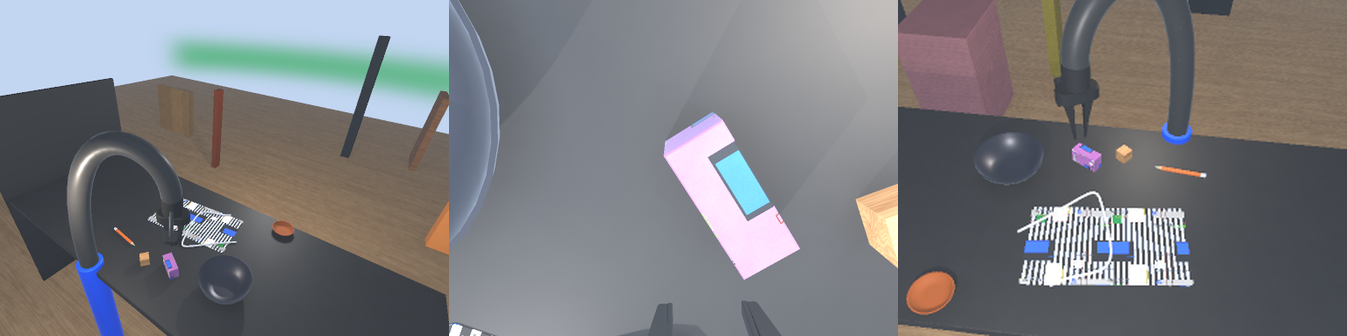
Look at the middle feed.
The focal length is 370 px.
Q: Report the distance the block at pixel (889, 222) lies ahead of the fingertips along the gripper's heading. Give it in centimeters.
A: About 7.8 centimeters
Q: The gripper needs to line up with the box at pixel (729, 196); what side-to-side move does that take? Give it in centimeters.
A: Right by 1.7 centimeters
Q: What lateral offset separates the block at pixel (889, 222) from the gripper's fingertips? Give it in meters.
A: Right by 0.106 meters
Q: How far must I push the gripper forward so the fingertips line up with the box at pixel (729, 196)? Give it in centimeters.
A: About 6.7 centimeters
